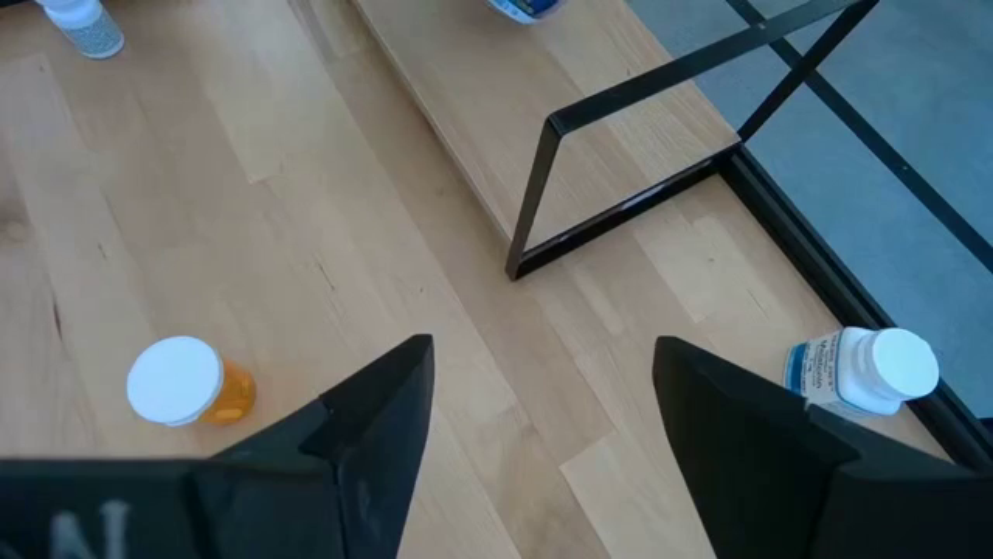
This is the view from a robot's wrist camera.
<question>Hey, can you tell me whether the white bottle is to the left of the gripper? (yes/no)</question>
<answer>No.</answer>
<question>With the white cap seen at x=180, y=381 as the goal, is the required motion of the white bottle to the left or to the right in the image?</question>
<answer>Left.</answer>
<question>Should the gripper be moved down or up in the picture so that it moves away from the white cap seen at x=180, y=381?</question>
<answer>Up.</answer>
